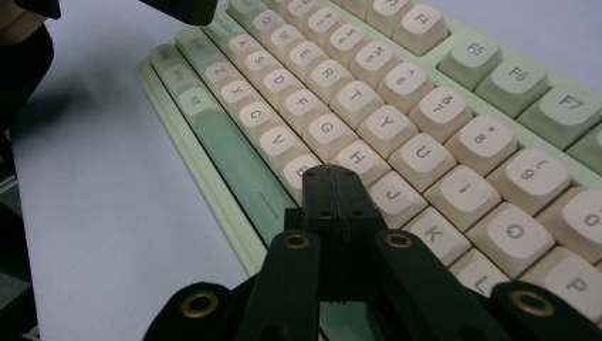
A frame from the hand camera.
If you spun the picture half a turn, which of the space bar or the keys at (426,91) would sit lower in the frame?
the keys
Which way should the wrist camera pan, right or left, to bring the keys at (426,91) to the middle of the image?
right
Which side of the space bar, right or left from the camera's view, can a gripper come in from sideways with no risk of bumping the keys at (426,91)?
left
